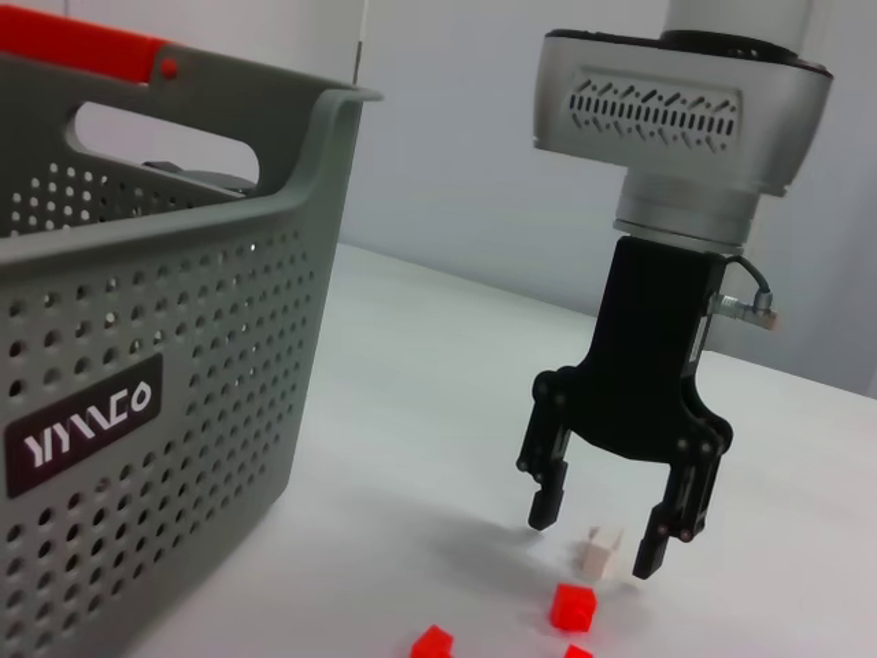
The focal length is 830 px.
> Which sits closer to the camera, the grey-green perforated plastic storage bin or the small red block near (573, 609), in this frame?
the grey-green perforated plastic storage bin
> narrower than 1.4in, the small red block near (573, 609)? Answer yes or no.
yes
